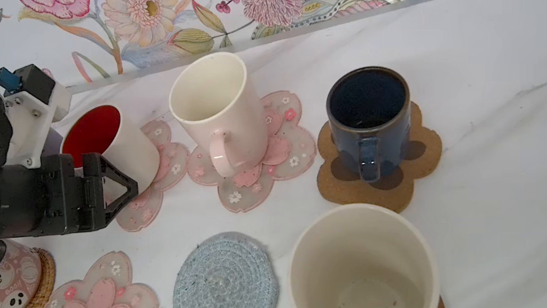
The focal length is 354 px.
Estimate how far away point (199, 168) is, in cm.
42.7
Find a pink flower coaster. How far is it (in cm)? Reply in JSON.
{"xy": [167, 163], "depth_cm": 45.1}
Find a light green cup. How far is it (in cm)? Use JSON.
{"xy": [362, 284], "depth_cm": 28.6}
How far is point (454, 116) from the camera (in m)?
0.343
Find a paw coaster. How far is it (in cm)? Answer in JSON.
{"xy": [420, 156], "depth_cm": 33.0}
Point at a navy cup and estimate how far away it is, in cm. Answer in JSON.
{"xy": [366, 115], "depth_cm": 32.4}
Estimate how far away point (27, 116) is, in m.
0.314
